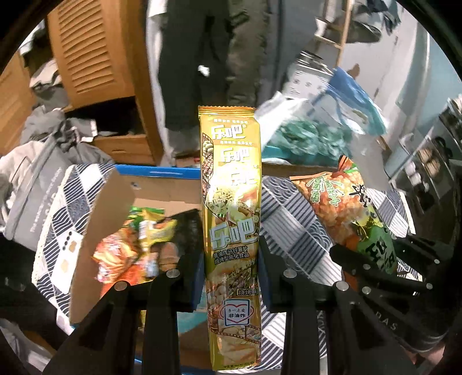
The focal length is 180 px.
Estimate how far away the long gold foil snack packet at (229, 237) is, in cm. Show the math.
Actual span ≈ 3.2 cm
Opposite edges: (203, 238), (258, 237)
Span in the image = √((258 - 203)² + (238 - 237)²) = 55 px
Distance = focal length × actual span / span in the image = 180 × 3.2 / 55 = 10.5 cm
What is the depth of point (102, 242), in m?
0.192
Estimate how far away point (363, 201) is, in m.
0.129
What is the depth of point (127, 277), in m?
0.197
